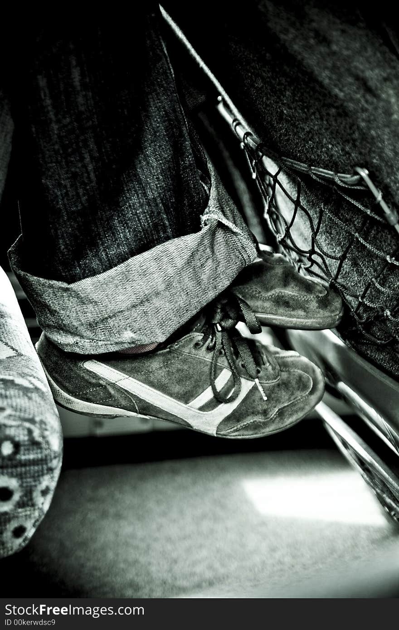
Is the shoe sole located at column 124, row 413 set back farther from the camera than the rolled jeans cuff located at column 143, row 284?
yes
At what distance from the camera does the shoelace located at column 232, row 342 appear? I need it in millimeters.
I'd say 515 millimeters.
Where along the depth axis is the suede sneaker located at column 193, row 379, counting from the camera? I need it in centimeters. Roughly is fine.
Close to 50 centimeters.
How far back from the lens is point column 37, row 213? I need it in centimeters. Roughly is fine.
Estimated at 43 centimeters.
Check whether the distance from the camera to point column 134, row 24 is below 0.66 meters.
yes
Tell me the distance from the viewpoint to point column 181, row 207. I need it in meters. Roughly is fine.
Looks like 0.44 meters.
